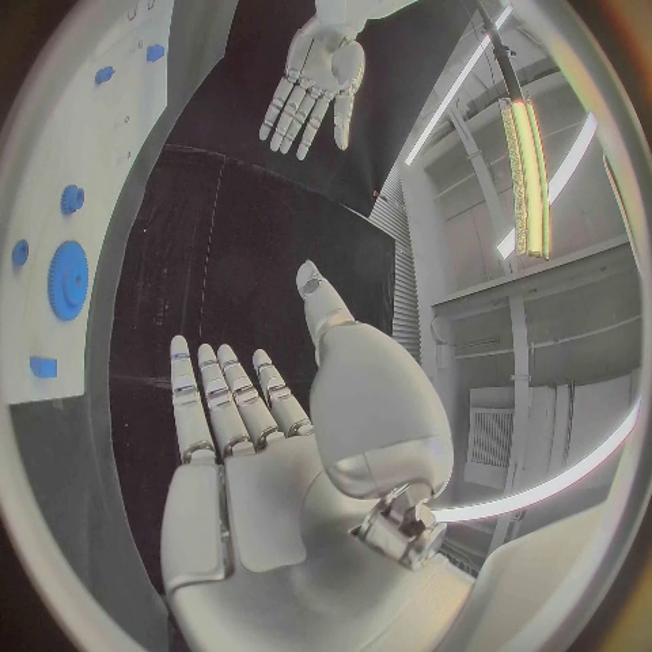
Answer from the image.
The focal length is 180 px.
**Straight-line distance, the spot at x=364, y=144 to the spot at x=332, y=228 (mm)?**
My estimate is 455 mm.

**I need the actual distance from the spot at x=307, y=363 to the spot at x=290, y=322, not the on-screen one. (in mm)**
Straight line: 176 mm.

**Estimate the depth separation of the spot at x=249, y=232 relative to the spot at x=179, y=268. (in mm)**
149 mm.

**How far away does the spot at x=364, y=144 sit from the point where this was shot (mm)?**
Around 834 mm.

**Q: distance between the spot at x=249, y=232 and the spot at x=251, y=292 (mm)?**
Around 221 mm.

**Depth check: is the spot at x=251, y=292 in front of the spot at x=332, y=228 from the camera's point of view?**
Yes.

**Can you tell how far the spot at x=307, y=363 is from the camera (mm)?**
Close to 866 mm.

**For this image, determine the depth of the spot at x=290, y=322. (in mm)**
835 mm from the camera.

